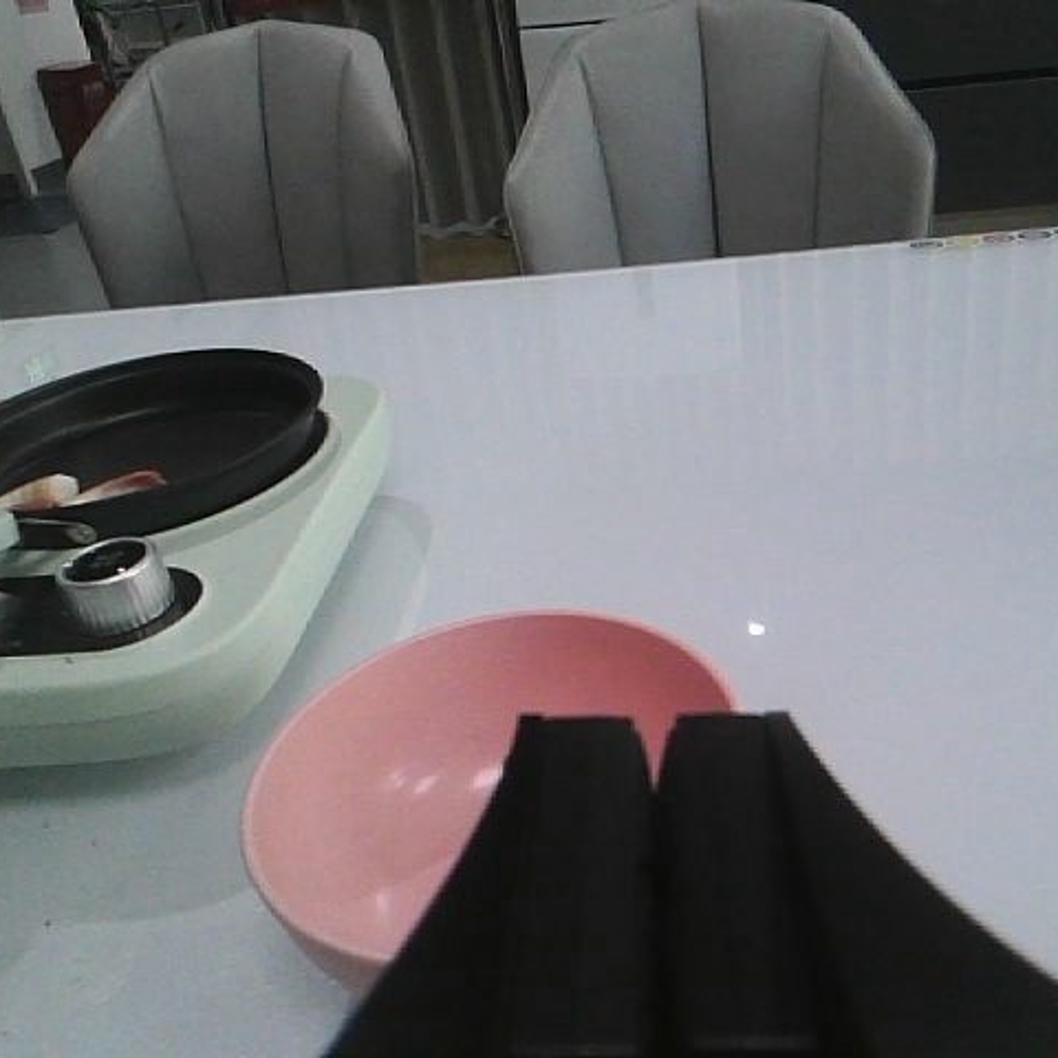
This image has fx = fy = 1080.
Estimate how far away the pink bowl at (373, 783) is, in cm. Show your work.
True size ≈ 13.3 cm
Edges: (264, 900), (631, 622)
Apparent size = √((631 − 264)² + (900 − 622)²) = 460 px
Distance from the camera = focal length × true size ÷ apparent size = 1080 × 13.3 ÷ 460 = 31.2 cm
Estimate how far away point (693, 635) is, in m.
0.438
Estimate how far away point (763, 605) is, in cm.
45.1
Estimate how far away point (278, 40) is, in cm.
153.9
